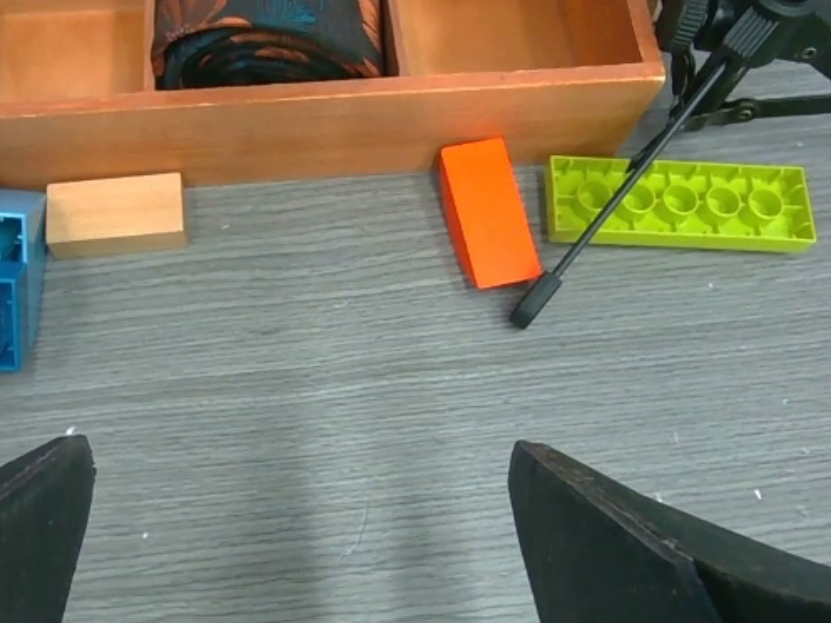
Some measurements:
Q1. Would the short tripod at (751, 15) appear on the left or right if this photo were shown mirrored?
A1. left

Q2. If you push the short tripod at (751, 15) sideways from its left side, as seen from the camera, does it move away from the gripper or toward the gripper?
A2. away from the gripper

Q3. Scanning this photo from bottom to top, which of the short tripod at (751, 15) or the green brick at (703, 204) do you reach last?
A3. the short tripod

